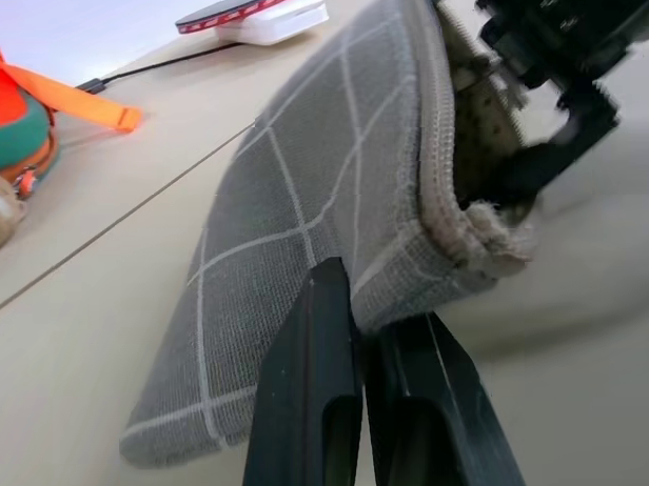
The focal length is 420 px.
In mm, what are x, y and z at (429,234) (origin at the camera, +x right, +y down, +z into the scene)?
(15, -1, 59)

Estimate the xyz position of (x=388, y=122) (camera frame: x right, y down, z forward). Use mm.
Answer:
(12, -23, 79)

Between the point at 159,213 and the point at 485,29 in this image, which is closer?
the point at 485,29

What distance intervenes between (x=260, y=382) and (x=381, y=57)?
0.247 feet

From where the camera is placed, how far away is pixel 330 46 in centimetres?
12.5

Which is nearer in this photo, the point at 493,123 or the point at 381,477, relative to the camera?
the point at 381,477

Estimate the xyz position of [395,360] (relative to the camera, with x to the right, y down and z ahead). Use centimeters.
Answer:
(1.1, 1.7, 6.2)

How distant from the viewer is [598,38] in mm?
135

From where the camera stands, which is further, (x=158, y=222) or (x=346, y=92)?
(x=158, y=222)

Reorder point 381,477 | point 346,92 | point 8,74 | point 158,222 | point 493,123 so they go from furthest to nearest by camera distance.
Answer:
point 8,74, point 158,222, point 493,123, point 346,92, point 381,477

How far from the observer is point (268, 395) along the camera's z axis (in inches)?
2.39

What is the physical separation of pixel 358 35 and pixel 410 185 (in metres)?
0.068

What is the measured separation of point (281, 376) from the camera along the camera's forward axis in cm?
6.2

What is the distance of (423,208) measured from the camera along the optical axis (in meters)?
0.061

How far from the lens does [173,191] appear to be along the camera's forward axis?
26.8cm

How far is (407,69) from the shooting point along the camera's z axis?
0.268 feet

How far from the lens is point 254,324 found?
9.9cm

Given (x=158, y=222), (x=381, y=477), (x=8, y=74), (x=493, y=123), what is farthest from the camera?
(x=8, y=74)

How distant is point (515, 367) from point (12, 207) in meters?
0.297

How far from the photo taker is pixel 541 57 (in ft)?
0.485

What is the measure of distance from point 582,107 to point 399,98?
0.349 ft

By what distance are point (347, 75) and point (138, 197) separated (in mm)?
207

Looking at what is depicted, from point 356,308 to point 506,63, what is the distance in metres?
0.134
